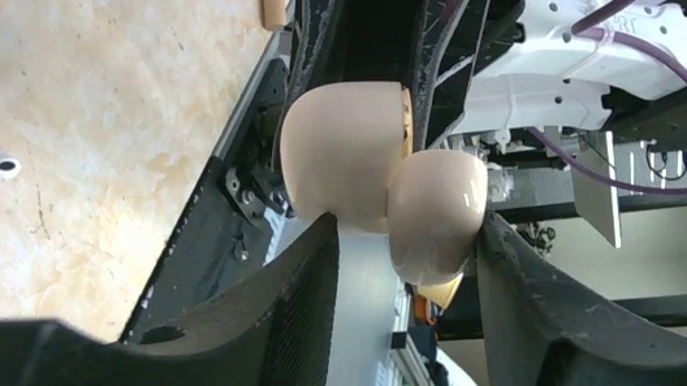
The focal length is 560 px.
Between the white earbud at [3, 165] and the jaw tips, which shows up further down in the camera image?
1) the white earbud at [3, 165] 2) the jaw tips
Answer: 2
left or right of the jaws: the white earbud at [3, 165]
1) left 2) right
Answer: 1
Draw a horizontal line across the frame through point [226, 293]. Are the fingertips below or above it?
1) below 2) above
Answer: 2
